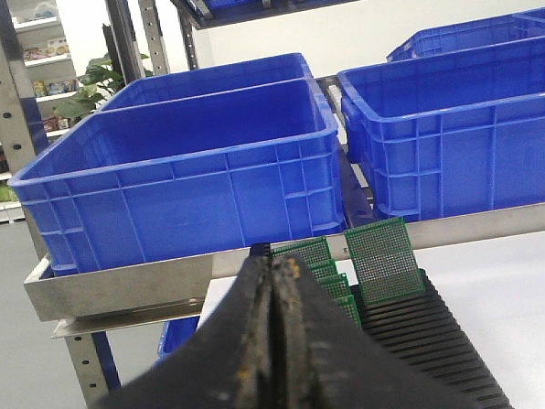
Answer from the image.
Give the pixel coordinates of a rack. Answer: column 443, row 332
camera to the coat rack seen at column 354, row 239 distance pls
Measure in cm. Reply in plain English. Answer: No coat rack in view, so I can't say.
